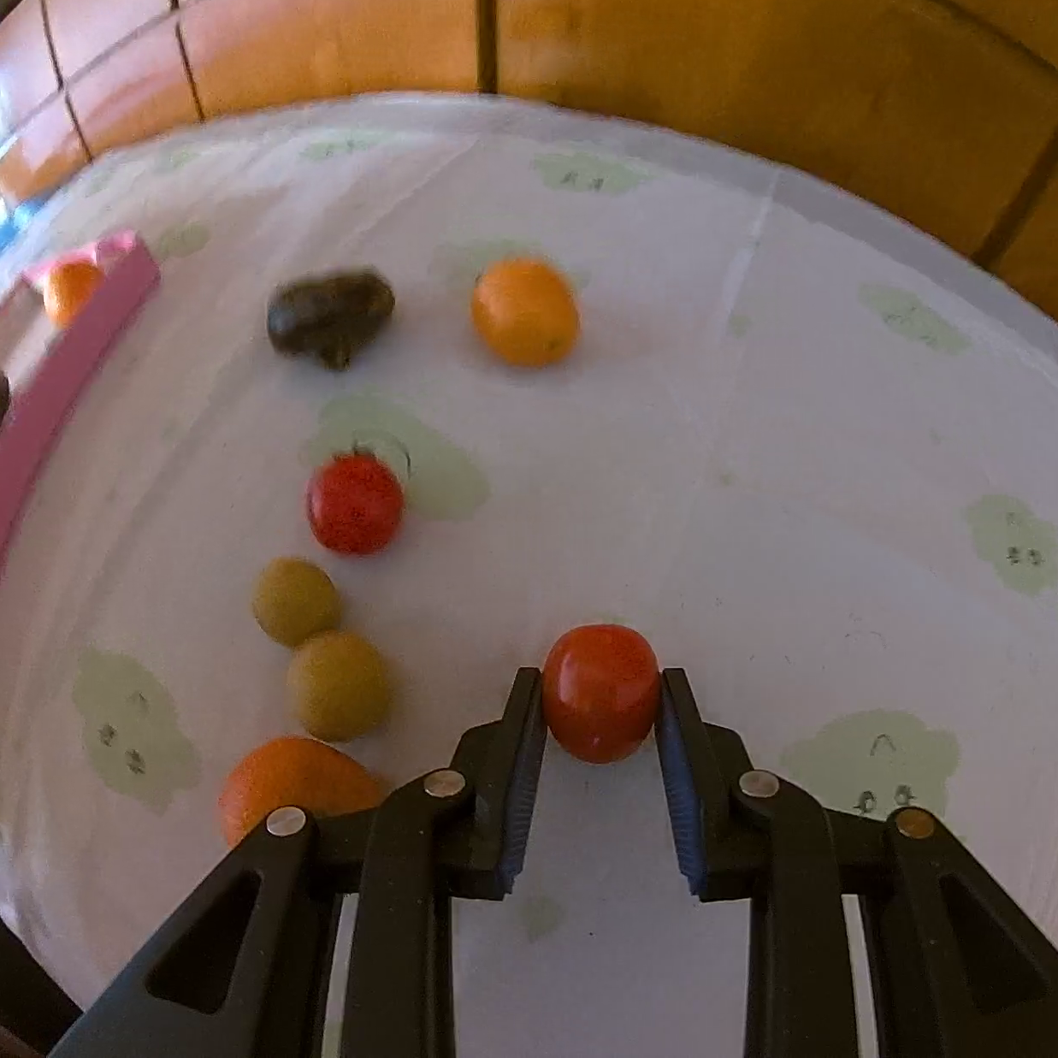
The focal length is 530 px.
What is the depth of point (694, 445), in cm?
16.5
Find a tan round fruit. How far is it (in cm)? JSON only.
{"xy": [337, 673], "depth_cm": 10.9}
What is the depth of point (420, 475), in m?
0.152
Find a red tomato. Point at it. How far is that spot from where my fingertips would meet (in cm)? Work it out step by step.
Where the fingertips would meet: at (604, 688), depth ~ 12.9 cm
Red tomato: at (599, 670), depth ~ 10.5 cm
Ahead = object depth - fingertip depth = 10.5 - 12.9 = -2.4 cm
Right of the fingertips ~ -0.1 cm
Down from the fingertips ~ -1.1 cm
Distance = sqrt(ahead**2 + right**2 + down**2) = sqrt((-2.4)**2 + (-0.1)**2 + (-1.1)**2) = 2.6 cm
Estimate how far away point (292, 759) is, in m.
0.093
